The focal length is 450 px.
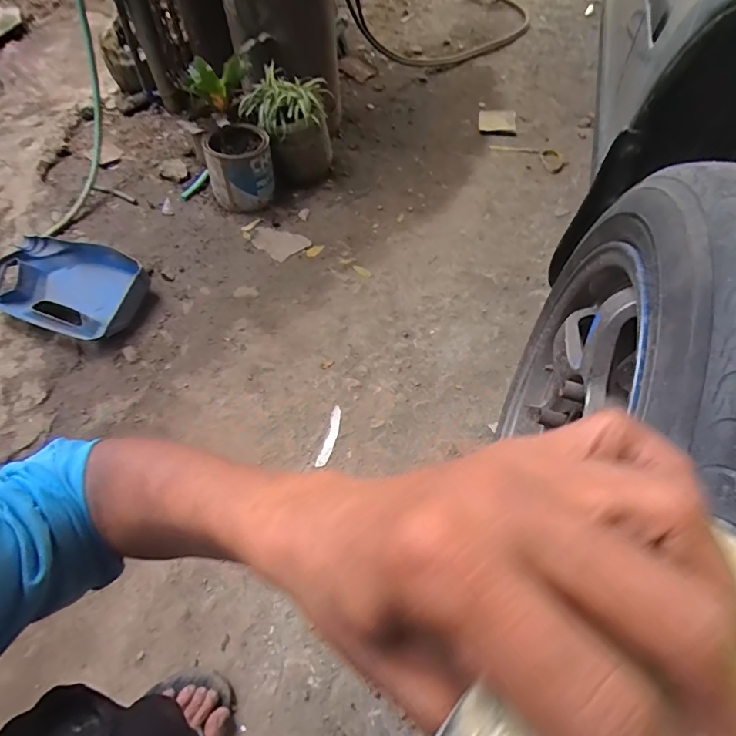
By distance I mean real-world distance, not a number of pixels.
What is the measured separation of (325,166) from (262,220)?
234 mm

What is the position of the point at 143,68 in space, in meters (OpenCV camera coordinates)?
(-0.651, -0.869, 1.278)

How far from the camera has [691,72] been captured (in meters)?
0.454

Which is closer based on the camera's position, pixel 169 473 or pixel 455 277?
pixel 169 473

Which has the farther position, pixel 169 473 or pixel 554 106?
pixel 554 106

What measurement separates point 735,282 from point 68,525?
40.2cm

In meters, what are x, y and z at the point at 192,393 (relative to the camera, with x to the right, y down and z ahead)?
(-0.328, 0.046, 0.829)

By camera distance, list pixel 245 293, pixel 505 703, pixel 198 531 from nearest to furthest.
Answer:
pixel 505 703
pixel 198 531
pixel 245 293

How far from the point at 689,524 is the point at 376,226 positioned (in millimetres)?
1114

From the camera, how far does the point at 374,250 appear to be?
42.69 inches

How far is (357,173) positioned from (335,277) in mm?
396

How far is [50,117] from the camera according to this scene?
1.340 meters

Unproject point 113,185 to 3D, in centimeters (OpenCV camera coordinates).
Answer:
(-68.4, -49.2, 118.6)

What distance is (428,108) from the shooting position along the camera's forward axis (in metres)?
1.461

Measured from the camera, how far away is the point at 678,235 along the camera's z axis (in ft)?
0.998

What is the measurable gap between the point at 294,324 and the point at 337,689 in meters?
0.617

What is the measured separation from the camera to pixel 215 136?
3.399ft

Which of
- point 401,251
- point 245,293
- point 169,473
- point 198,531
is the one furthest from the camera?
point 401,251

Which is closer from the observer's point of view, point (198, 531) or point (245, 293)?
point (198, 531)

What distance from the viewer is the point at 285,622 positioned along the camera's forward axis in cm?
62.4

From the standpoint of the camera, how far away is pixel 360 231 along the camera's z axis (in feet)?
3.645

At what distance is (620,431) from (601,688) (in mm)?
76

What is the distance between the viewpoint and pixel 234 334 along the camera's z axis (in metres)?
0.903
